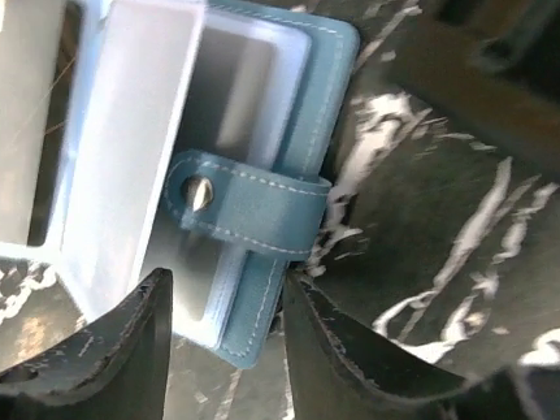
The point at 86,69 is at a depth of 153 millimeters.
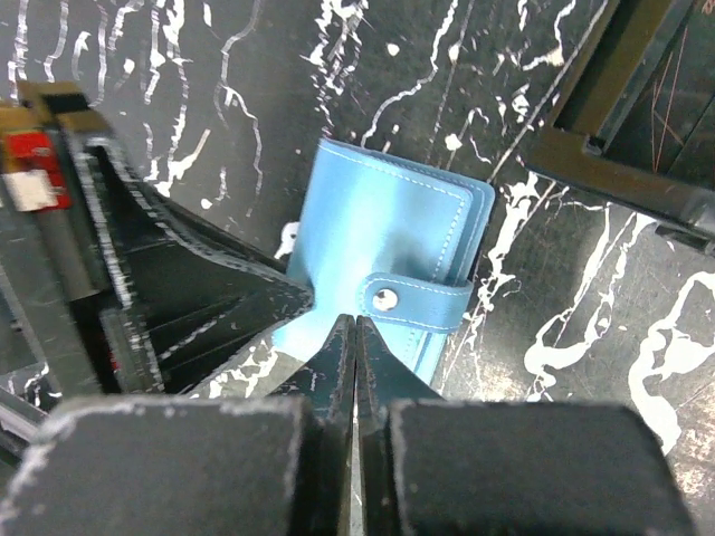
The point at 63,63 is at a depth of 262 millimeters.
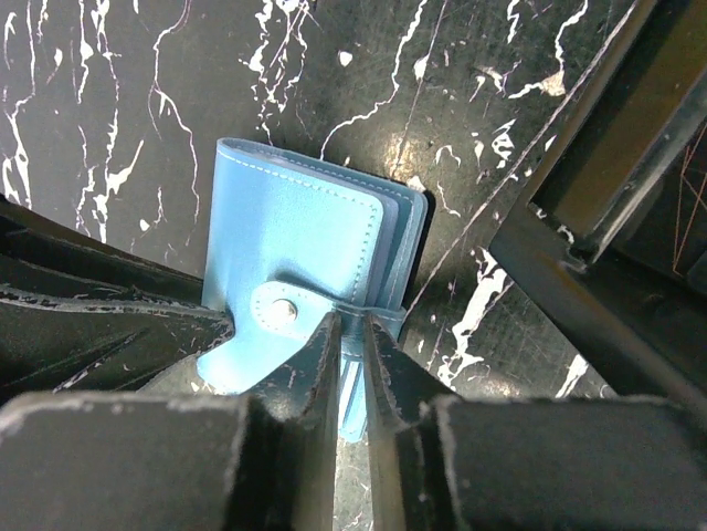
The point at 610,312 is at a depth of 74 millimeters.
